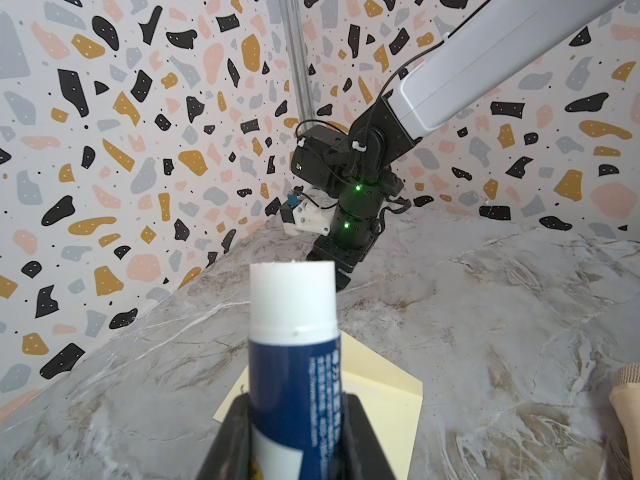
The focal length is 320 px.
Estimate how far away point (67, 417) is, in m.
0.42
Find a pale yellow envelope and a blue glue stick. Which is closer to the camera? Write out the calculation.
Pale yellow envelope: pixel (387, 389), depth ~ 37.1 cm
Blue glue stick: pixel (295, 337), depth ~ 6.9 cm
Comparison: 6.9 < 37.1
Closer to the camera: blue glue stick
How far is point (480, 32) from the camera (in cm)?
25.5
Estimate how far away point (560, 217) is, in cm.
59.7
